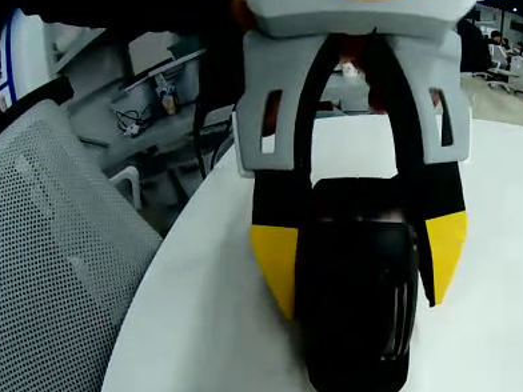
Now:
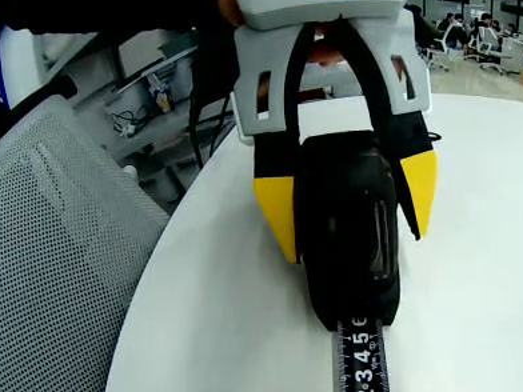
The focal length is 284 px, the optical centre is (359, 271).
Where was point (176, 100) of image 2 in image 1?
[182, 103]
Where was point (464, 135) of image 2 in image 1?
[479, 164]
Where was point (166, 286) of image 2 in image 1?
[156, 315]
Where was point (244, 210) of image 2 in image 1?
[243, 236]
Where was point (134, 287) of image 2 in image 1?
[124, 309]
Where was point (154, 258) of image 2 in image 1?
[145, 281]
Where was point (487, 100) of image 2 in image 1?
[500, 125]
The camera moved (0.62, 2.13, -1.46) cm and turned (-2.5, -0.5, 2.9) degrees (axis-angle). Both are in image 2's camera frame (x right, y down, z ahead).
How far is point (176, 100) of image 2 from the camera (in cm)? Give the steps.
Same point in image 1: (182, 103)
Lens distortion: too large to triangulate
Depth ~ 91.4 cm
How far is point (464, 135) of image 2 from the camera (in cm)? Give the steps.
Same point in image 1: (479, 164)
Lens distortion: too large to triangulate
Depth ~ 29.6 cm
